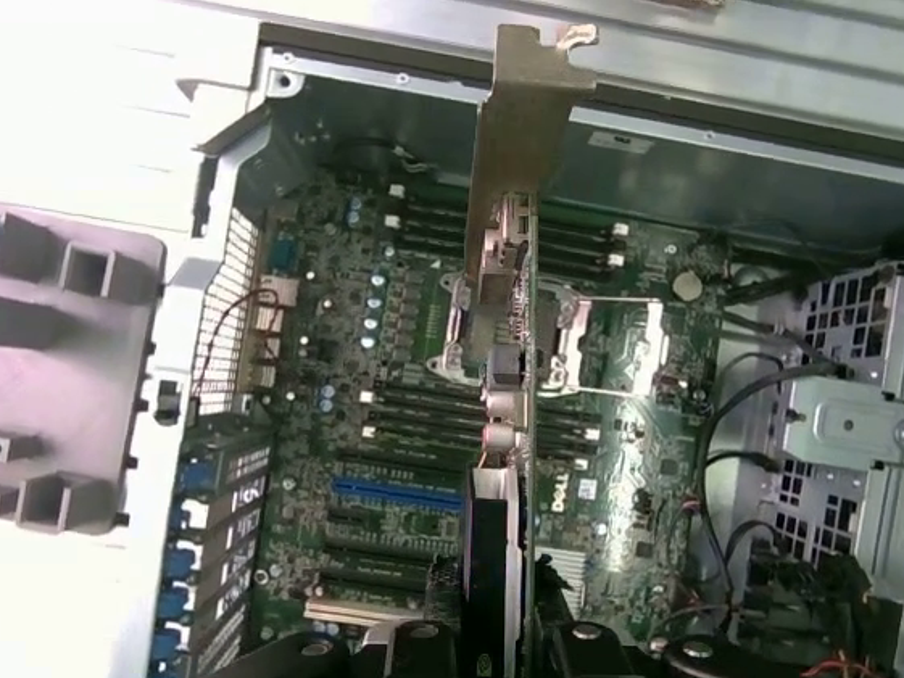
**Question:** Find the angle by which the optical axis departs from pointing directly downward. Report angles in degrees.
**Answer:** 5 degrees

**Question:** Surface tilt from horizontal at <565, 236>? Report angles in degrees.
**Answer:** 2 degrees

